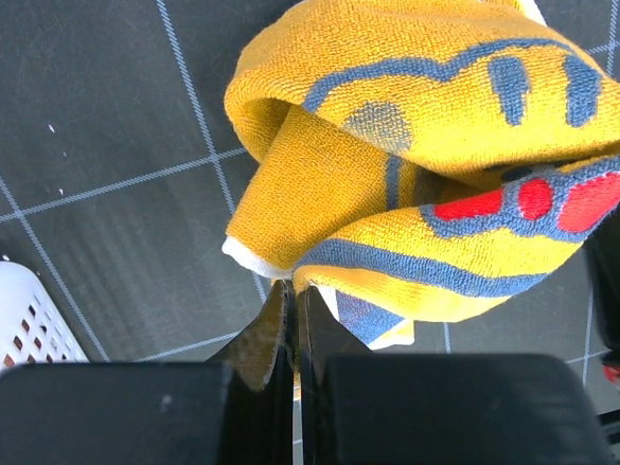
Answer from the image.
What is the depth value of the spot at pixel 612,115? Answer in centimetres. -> Maybe 12.6 cm.
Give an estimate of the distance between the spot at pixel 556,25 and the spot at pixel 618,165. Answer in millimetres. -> They're about 119 mm apart.
